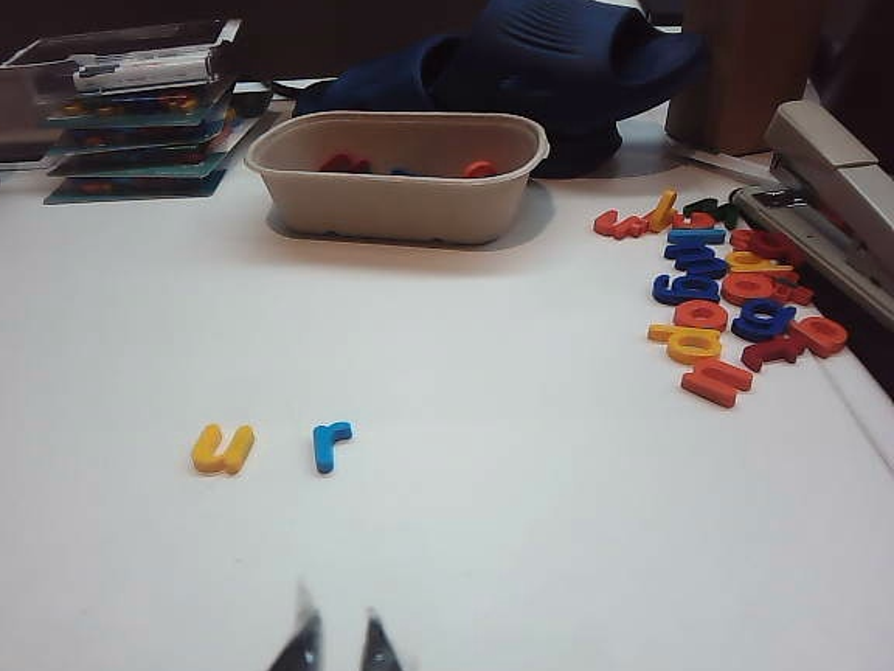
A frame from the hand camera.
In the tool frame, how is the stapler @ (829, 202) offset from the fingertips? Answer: 0.227 m right; 0.046 m down; 0.306 m forward.
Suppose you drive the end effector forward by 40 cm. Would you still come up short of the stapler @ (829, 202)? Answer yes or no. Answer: No.
